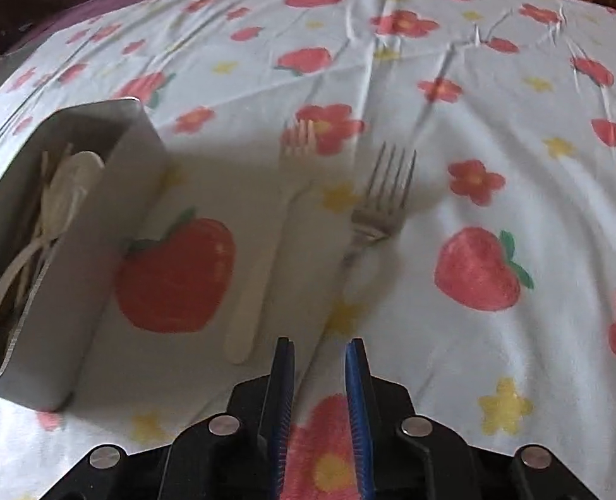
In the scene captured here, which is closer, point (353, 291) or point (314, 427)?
point (314, 427)

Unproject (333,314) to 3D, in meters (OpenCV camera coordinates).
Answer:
(0.012, 0.032, 0.188)

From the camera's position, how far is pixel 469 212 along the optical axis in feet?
0.678

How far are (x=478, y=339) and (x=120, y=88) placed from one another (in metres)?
0.404

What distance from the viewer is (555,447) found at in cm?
13.3

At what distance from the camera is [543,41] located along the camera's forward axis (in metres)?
0.299

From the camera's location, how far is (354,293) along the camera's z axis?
0.632 ft

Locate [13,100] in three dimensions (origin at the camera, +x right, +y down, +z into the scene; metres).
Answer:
(-0.461, -0.234, 0.445)

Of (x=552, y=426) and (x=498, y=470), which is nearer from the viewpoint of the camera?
(x=498, y=470)

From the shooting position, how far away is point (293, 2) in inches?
15.74

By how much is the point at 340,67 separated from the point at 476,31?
155 mm

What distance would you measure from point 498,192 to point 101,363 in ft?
0.826

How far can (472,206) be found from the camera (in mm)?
209

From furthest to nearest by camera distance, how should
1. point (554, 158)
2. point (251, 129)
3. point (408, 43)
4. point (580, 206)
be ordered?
point (408, 43) → point (251, 129) → point (554, 158) → point (580, 206)

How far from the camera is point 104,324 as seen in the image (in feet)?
0.677

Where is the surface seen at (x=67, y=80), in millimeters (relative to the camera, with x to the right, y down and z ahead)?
(-326, -229, 416)

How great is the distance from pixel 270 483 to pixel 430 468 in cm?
3.1

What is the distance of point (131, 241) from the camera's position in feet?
0.766

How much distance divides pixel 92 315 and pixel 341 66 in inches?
10.48

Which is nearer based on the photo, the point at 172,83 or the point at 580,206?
the point at 580,206

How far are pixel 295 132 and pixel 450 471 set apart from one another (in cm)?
24.0

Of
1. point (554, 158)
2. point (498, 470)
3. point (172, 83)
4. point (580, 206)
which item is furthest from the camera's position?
point (172, 83)

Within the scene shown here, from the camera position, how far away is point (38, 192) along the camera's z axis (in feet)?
0.857
